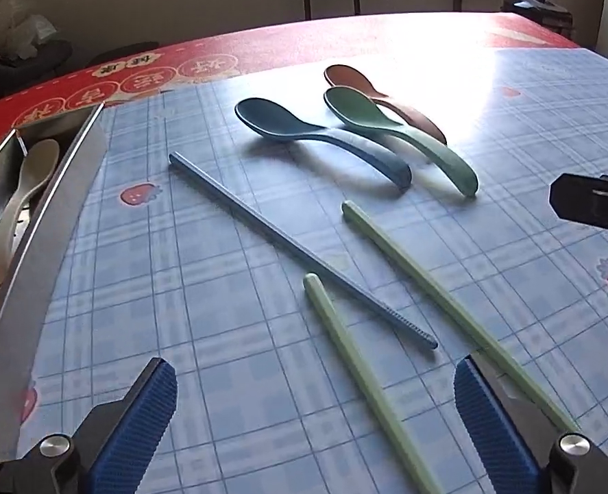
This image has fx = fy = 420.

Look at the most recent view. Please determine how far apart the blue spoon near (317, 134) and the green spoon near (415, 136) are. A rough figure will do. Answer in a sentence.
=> The straight-line distance between the blue spoon near (317, 134) and the green spoon near (415, 136) is 7 centimetres.
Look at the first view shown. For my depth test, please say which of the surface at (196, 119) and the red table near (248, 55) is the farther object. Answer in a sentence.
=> As for the surface at (196, 119) and the red table near (248, 55), the farther away is the red table near (248, 55).
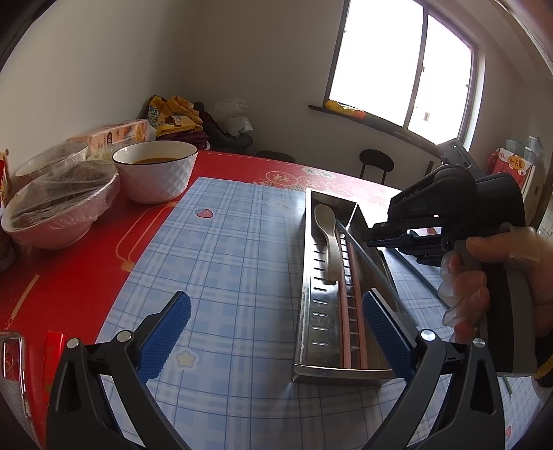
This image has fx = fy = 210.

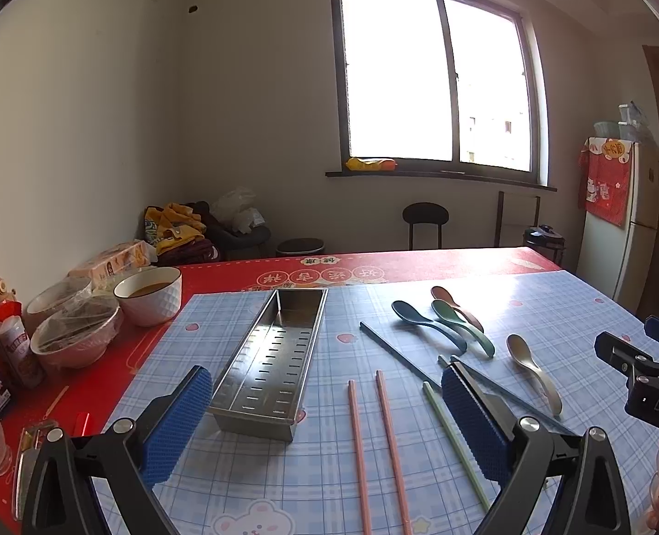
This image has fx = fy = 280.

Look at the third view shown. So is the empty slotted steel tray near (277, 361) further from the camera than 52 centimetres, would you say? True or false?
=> False
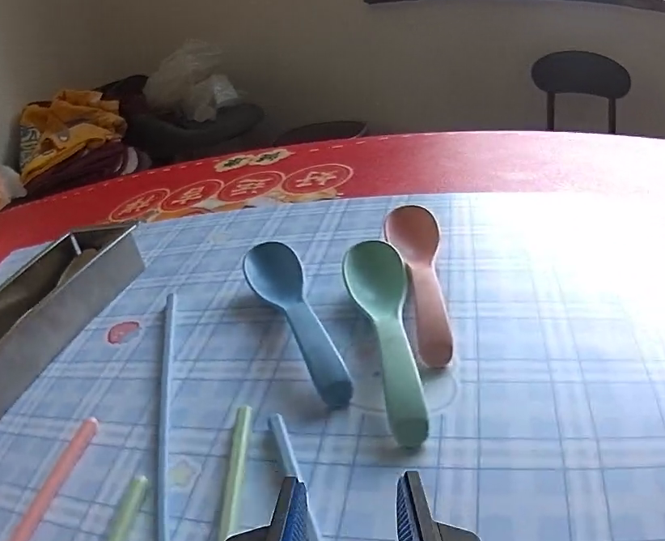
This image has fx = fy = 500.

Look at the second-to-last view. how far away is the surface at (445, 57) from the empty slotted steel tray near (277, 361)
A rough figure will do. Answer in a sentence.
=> The vector from the empty slotted steel tray near (277, 361) to the surface at (445, 57) has a length of 187 centimetres.
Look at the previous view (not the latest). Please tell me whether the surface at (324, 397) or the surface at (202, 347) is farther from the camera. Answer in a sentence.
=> Checking the surface at (324, 397) against the surface at (202, 347), the farther from the camera turns out to be the surface at (202, 347).
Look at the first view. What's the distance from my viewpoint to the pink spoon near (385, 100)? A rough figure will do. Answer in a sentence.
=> The distance between the camera and the pink spoon near (385, 100) comes out to 31 centimetres.
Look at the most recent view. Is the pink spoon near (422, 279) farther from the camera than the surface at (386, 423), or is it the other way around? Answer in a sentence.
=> Of the pink spoon near (422, 279) and the surface at (386, 423), the more distant from the viewpoint is the pink spoon near (422, 279).
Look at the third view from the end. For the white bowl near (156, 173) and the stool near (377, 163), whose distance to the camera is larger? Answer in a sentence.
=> Of the white bowl near (156, 173) and the stool near (377, 163), the camera is farther from the stool.
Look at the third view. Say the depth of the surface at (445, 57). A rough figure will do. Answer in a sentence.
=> The photo places the surface at (445, 57) at a depth of 128 centimetres.
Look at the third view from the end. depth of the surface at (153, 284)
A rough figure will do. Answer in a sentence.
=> From the lens, the surface at (153, 284) is about 18 centimetres away.
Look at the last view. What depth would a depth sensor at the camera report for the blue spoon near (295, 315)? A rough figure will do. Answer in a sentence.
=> In camera coordinates, the blue spoon near (295, 315) has a depth of 26 centimetres.
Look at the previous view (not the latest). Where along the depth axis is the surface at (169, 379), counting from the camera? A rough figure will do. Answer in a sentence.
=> The z-distance from the camera to the surface at (169, 379) is 32 centimetres.
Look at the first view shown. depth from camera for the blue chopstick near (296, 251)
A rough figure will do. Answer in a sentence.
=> Seen from the camera, the blue chopstick near (296, 251) lies at a depth of 22 centimetres.
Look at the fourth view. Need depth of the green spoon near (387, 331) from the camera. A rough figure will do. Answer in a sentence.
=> The camera is separated from the green spoon near (387, 331) by 23 centimetres.
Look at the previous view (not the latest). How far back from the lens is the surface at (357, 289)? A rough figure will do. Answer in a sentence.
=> The estimated depth of the surface at (357, 289) from the camera is 57 centimetres.
